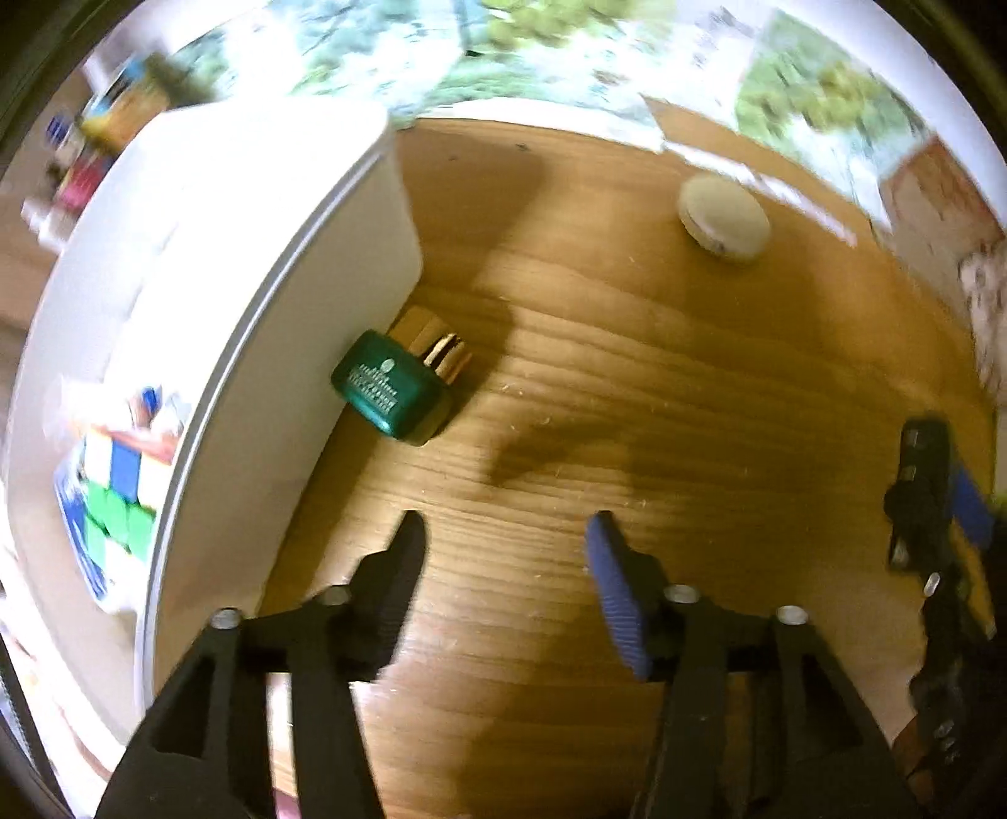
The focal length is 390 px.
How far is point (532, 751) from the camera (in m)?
0.137
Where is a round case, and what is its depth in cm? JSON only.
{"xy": [724, 217], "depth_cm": 15.3}
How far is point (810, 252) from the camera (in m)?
0.164
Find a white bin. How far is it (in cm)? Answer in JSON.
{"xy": [284, 314], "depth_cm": 10.0}
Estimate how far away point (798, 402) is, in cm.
15.3
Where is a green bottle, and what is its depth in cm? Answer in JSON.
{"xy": [394, 393], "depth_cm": 13.0}
